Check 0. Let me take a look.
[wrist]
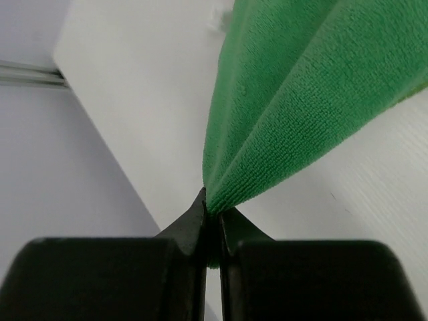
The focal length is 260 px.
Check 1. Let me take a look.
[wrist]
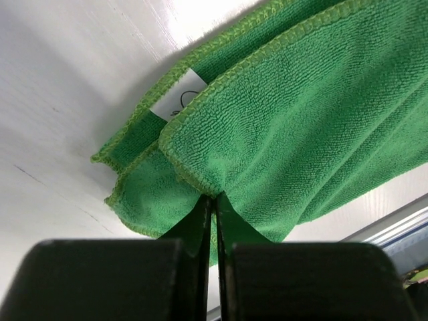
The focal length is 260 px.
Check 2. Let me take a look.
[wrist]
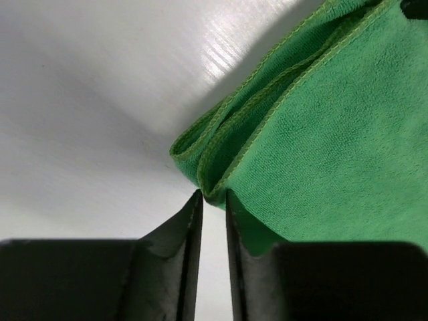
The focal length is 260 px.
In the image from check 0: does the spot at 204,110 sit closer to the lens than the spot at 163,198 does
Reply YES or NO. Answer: YES
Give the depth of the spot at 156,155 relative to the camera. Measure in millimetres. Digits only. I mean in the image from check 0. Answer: 404
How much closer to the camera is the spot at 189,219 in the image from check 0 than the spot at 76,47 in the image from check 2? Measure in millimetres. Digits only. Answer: 21
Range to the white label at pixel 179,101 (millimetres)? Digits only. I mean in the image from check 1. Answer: 110
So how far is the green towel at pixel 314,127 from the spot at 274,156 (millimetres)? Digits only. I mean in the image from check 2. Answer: 28
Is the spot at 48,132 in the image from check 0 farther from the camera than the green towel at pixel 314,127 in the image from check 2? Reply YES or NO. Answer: YES
